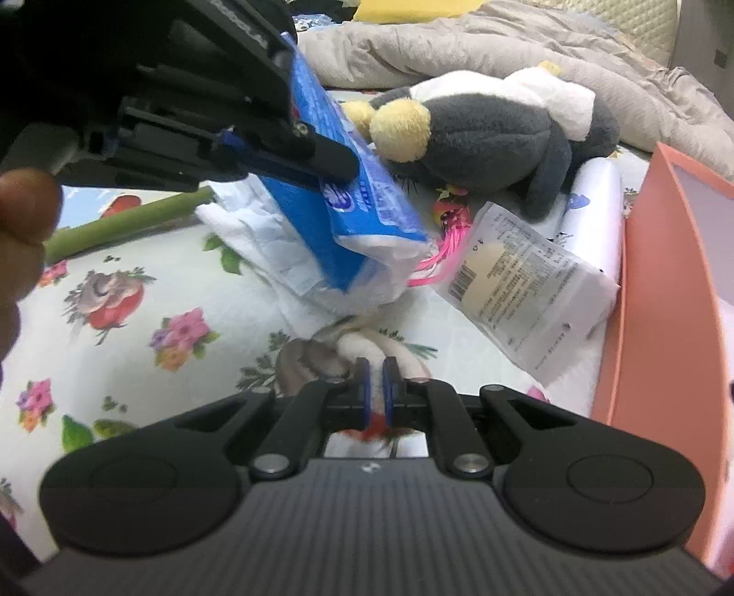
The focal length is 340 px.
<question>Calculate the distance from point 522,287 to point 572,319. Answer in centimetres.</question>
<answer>4.1 centimetres.</answer>
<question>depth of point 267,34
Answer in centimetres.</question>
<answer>7.6 centimetres.</answer>
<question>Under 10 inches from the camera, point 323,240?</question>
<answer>Yes.</answer>
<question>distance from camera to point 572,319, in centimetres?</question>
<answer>19.4 centimetres.</answer>
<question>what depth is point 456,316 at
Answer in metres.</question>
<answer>0.240 metres.</answer>
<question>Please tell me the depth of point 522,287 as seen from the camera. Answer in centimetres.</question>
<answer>21.4 centimetres.</answer>
